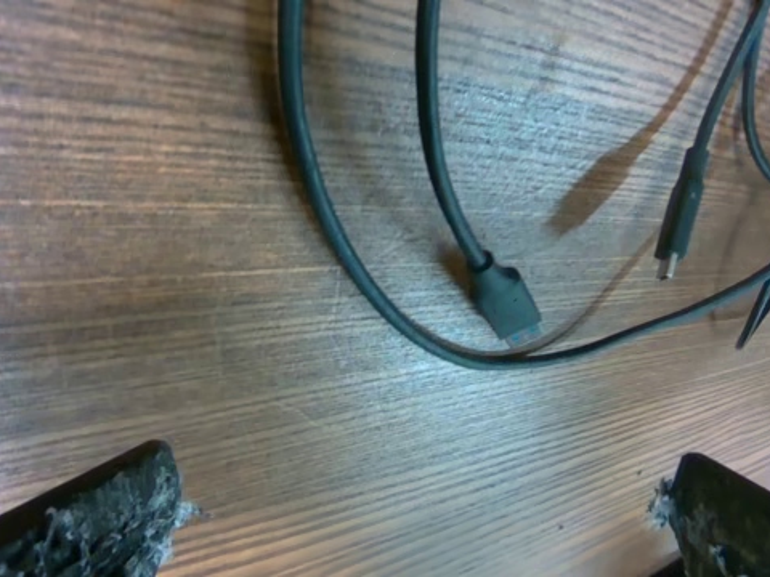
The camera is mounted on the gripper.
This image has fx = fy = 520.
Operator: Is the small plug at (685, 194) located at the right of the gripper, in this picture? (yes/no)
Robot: Yes.
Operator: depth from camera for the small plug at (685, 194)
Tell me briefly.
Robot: About 6.2 inches from the camera.
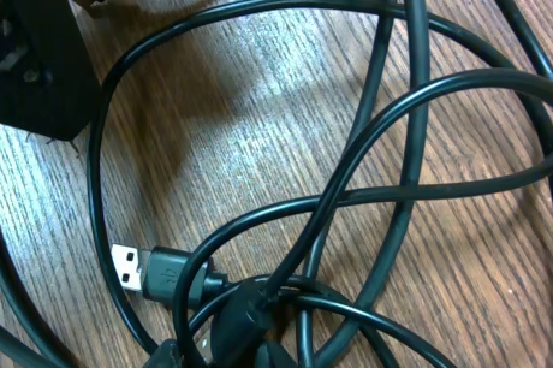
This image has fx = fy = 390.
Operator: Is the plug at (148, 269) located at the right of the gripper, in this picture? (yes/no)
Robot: No.
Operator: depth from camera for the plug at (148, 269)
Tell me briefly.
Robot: About 4.3 inches from the camera.
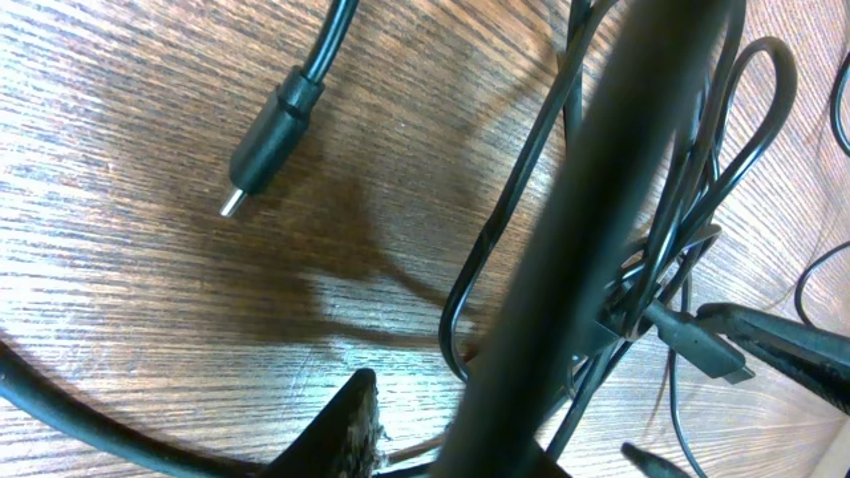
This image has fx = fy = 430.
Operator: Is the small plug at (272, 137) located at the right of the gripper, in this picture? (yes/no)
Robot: No.
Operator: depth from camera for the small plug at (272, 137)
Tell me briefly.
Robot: About 2.8 inches from the camera.
